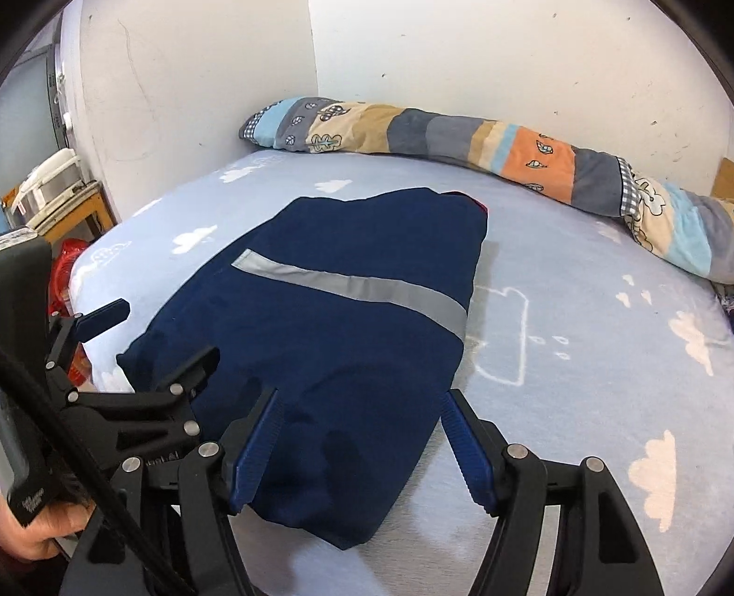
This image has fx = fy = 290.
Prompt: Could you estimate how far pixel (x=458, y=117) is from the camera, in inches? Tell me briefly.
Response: Pixel (x=458, y=117) has a depth from the camera of 23.7 inches.

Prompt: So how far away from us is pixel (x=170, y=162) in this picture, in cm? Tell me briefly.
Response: The distance from the camera to pixel (x=170, y=162) is 71.3 centimetres.

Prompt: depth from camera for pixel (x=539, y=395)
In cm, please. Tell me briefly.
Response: The depth of pixel (x=539, y=395) is 19.6 centimetres.

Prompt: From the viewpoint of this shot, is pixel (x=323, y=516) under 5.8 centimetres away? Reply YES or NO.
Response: NO

